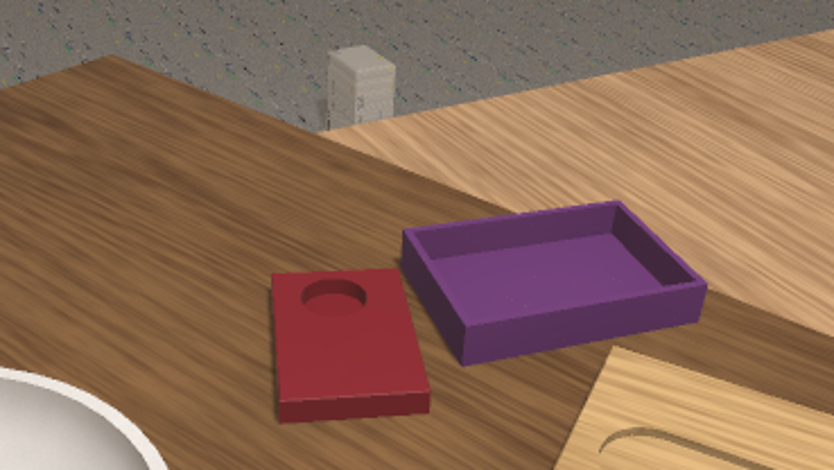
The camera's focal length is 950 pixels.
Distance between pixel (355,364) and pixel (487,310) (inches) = 2.7
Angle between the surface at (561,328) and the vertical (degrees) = 0
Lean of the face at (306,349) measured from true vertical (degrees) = 90
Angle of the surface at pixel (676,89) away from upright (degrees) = 90
